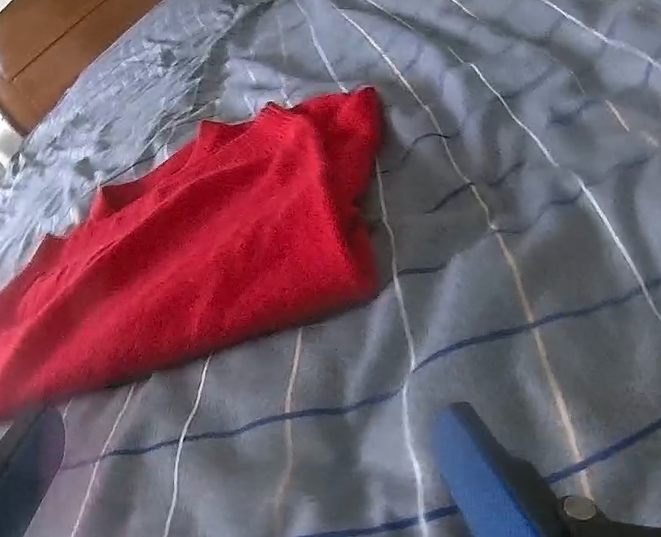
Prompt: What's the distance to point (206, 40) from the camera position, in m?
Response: 1.155 m

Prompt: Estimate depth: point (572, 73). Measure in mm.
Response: 241 mm

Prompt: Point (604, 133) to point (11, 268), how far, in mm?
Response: 611 mm

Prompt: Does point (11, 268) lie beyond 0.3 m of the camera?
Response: yes

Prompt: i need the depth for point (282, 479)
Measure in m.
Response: 0.156 m

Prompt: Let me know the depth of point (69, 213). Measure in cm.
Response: 50.5 cm

